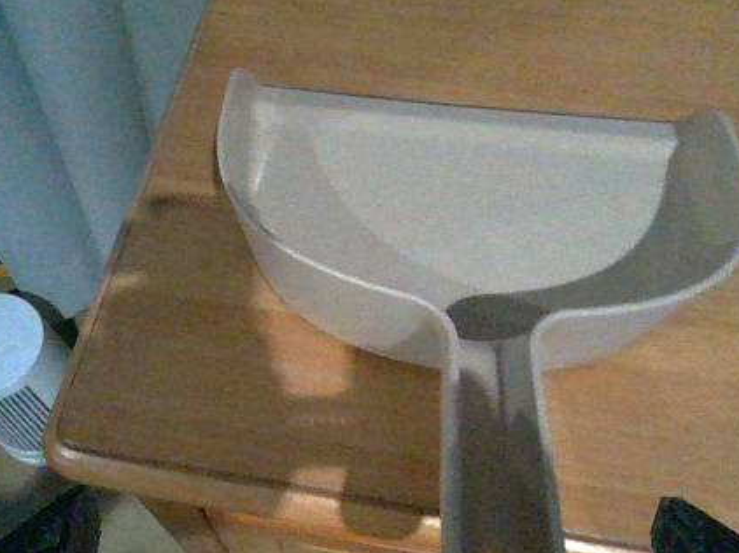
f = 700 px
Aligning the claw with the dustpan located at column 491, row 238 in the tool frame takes 7 cm to the right and 4 cm down.
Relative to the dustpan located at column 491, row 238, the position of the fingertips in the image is lower.
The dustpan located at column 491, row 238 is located 24 cm from the end effector's fingertips.
